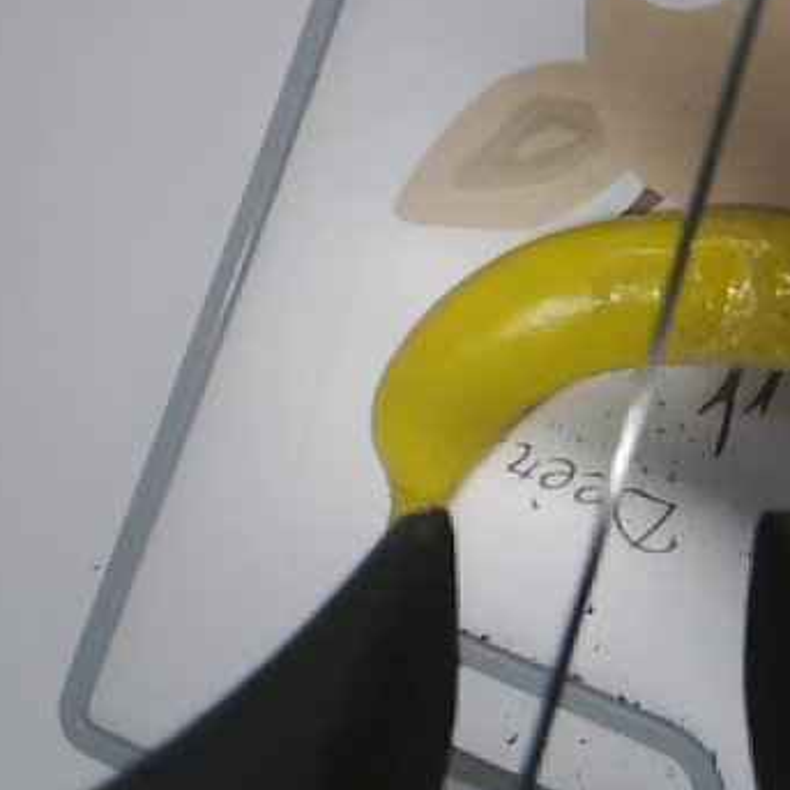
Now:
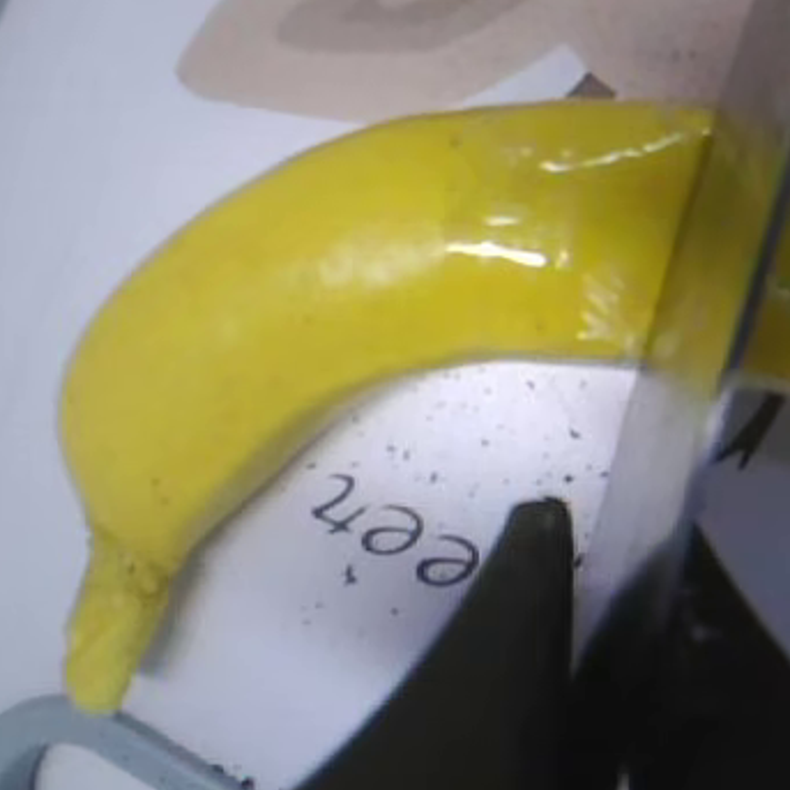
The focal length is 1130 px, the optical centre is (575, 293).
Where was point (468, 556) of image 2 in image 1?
[604, 483]
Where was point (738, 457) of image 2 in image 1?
[758, 408]
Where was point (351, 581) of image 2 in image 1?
[535, 508]
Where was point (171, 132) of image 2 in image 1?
[395, 248]
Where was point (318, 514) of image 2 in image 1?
[511, 469]
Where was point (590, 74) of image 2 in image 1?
[647, 187]
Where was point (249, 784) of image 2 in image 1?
[485, 638]
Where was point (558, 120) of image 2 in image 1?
[644, 229]
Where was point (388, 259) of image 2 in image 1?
[559, 316]
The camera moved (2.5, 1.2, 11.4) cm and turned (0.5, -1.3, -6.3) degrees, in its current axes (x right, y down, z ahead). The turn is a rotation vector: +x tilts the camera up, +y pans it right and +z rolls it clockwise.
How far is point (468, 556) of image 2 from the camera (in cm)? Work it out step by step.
Match in image 1: (604, 483)
Lens distortion: small
With the camera's turn undone = (604, 483) rotated by (-0.5, 1.3, 6.3) degrees = (608, 497)
Parallax in x = 608 - 468 = 140 px
Pixels from centre = 608 - 575 = 33 px
Depth = (focal length · move right - pixels from centre · move ahead) / parallax = (1130 · 2.5 - 33 · 11.4) / 140 = (2825 - 376.2) / 140 = 2448.8 / 140 = 17.5 cm
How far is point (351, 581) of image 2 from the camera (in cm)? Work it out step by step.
Match in image 1: (535, 508)
Lens distortion: small
With the camera's turn undone = (535, 508) rotated by (-0.5, 1.3, 6.3) degrees = (537, 514)
Parallax in x = 537 - 351 = 186 px
Pixels from centre = 537 - 575 = -38 px
Depth = (focal length · move right - pixels from centre · move ahead) / parallax = (1130 · 2.5 - (-38) · 11.4) / 186 = (2825 - (-433.2)) / 186 = 3258.2 / 186 = 17.5 cm
